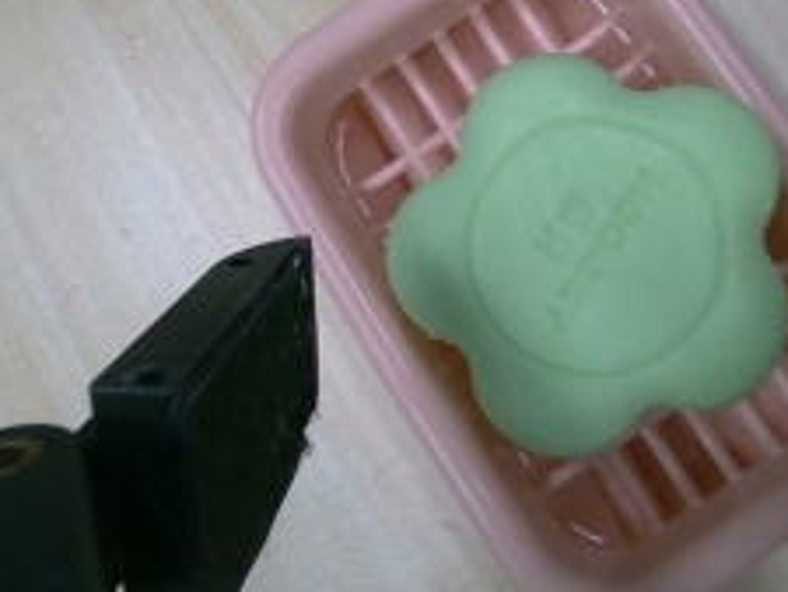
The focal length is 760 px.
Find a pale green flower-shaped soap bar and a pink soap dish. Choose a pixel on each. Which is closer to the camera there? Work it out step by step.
Pale green flower-shaped soap bar: at (579, 260), depth ~ 11.5 cm
Pink soap dish: at (625, 530), depth ~ 14.0 cm
Depths: 11.5 < 14.0
Closer: pale green flower-shaped soap bar
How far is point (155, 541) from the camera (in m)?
0.065
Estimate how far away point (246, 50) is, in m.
0.179
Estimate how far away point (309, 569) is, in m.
0.166
